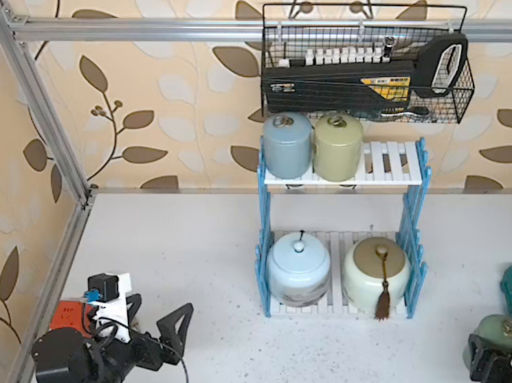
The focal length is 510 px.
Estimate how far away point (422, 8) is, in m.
0.918
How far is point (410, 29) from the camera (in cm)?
91.7
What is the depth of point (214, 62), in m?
1.003
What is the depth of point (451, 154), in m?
1.180
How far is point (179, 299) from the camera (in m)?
1.048
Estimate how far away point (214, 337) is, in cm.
99.2
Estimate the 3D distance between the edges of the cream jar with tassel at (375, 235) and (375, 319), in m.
0.161
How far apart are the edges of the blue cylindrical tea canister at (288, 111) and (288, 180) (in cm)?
11.9
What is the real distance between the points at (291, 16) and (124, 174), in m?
0.561
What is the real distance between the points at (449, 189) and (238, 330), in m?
0.635
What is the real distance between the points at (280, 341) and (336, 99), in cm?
46.4
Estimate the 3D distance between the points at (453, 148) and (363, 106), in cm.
37.4
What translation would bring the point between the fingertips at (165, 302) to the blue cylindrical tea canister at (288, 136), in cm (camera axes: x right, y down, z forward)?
18.5, -26.1, 4.8
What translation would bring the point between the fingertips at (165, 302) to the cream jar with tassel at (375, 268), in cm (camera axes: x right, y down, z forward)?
34.6, -4.3, 17.3
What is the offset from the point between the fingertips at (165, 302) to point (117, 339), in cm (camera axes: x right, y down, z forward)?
-3.8, 3.7, -9.7
